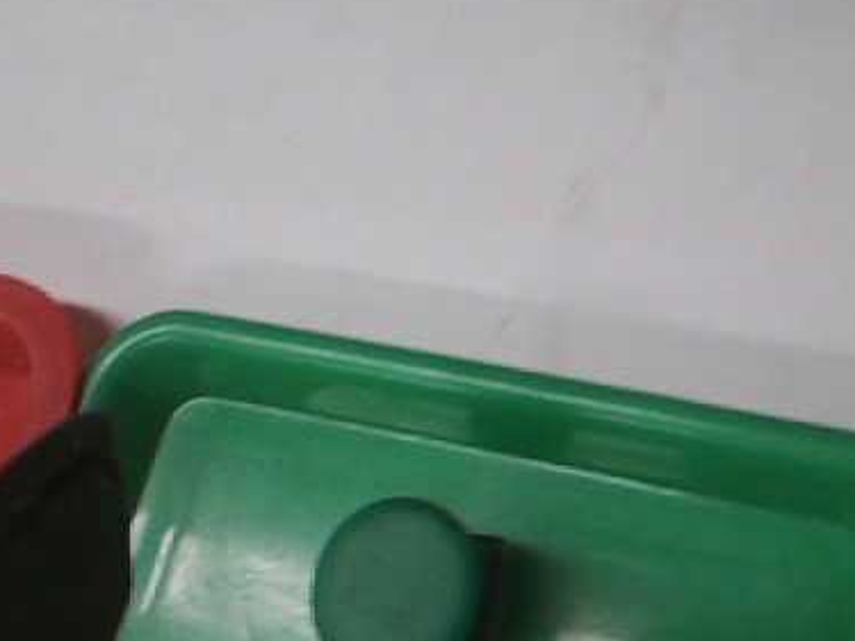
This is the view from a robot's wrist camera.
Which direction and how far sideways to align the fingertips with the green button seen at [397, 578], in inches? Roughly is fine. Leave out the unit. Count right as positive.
-1
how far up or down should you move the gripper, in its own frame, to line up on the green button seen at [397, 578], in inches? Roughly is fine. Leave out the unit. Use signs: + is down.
4
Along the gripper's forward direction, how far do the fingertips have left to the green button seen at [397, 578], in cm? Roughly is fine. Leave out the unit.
10
